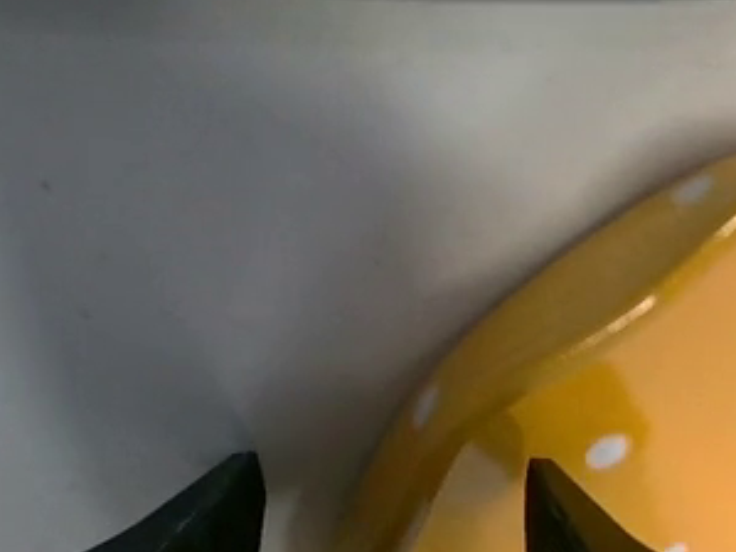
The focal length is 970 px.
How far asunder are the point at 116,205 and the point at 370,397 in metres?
0.050

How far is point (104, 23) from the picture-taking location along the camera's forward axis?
104 millimetres

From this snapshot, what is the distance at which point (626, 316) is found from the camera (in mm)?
118

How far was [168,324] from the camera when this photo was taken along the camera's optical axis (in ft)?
0.418

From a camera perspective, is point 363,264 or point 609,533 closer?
point 609,533

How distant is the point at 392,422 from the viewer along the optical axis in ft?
0.491

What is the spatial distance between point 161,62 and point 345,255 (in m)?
0.036

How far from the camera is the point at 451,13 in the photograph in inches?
4.51

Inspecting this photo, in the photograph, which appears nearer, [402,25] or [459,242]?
[402,25]

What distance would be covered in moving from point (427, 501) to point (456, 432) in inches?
0.47

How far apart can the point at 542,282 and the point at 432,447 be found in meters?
0.029

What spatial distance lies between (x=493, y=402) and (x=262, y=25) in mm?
54

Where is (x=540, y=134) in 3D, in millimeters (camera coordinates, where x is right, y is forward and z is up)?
(23, 129, 19)

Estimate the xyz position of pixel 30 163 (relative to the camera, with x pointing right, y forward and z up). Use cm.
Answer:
(-3.7, 11.0, 1.2)

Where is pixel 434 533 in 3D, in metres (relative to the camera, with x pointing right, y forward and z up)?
(0.011, 0.155, -0.042)

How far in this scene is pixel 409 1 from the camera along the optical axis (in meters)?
0.112

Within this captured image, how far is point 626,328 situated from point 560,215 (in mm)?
24

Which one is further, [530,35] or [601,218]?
[601,218]

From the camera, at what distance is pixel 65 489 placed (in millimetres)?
138

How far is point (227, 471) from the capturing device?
5.26 inches

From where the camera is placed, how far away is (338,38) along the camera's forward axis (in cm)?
11.2
